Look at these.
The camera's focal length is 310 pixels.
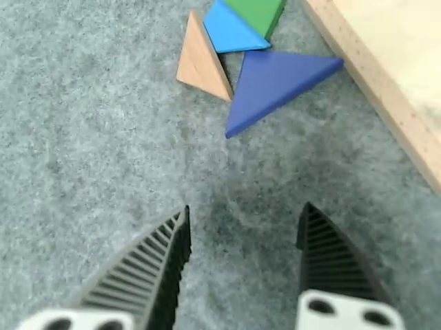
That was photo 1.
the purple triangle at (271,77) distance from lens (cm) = 14.0
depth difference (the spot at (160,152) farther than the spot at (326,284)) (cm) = 6.7
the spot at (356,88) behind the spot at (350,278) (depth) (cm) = 5.0
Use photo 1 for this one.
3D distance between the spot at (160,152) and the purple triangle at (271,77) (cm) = 6.2
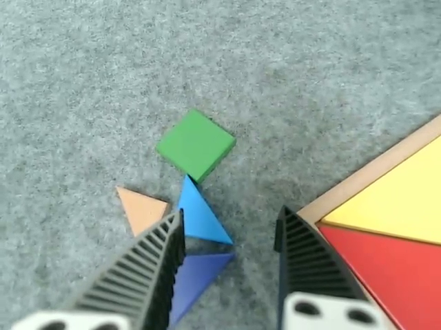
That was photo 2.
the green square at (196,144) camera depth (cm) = 17.1
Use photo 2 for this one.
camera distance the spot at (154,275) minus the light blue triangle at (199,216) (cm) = -6.7
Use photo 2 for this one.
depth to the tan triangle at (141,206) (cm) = 16.3
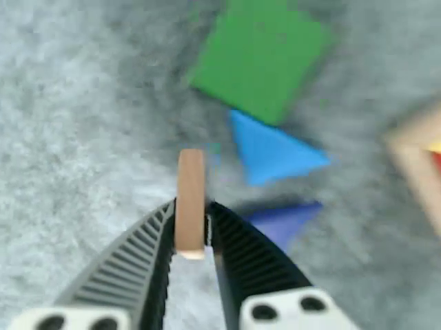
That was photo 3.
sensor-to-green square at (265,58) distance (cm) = 11.8
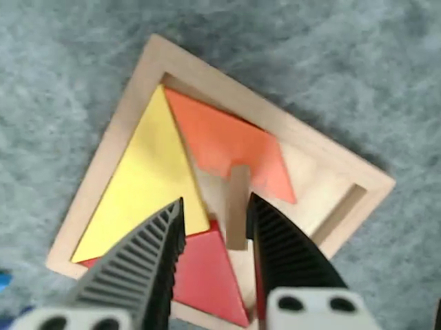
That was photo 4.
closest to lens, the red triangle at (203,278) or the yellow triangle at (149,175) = yellow triangle
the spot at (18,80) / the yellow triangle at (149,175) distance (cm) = 6.5
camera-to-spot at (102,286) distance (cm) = 8.3
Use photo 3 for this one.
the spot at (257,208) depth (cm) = 15.1
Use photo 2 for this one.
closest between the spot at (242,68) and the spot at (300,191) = spot at (300,191)
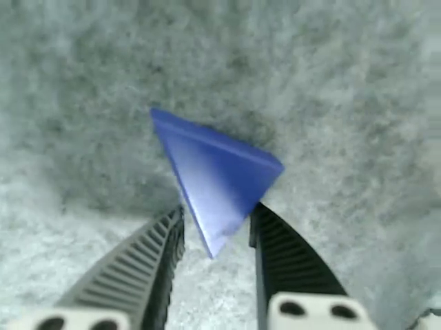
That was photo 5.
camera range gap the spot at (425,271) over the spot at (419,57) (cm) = 8.2
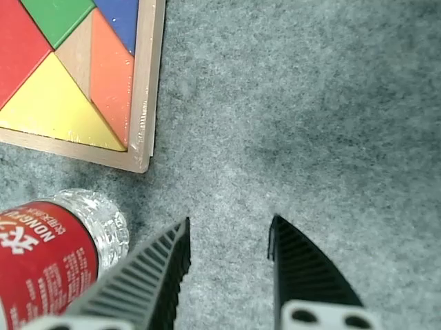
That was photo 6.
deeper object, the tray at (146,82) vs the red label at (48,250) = tray
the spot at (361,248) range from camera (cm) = 15.3
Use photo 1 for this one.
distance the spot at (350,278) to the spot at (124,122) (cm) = 12.1
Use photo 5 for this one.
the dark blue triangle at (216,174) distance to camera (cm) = 10.5
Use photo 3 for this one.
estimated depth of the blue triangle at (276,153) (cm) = 13.2
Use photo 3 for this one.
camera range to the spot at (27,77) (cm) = 12.6
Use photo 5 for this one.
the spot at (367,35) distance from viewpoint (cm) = 9.8
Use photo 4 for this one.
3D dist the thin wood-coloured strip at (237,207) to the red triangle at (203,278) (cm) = 5.0
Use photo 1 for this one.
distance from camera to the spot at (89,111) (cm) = 16.4
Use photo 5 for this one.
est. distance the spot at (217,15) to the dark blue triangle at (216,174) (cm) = 4.9
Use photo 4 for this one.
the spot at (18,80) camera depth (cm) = 12.9
